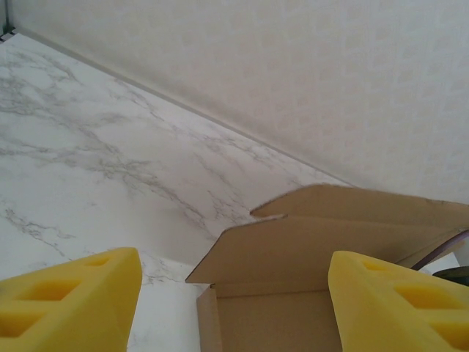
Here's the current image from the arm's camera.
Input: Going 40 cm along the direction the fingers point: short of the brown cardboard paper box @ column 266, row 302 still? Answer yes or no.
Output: no
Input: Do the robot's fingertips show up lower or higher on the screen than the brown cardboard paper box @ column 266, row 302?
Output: higher
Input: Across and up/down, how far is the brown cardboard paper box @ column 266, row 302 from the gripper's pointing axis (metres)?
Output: 0.043 m to the right and 0.292 m down
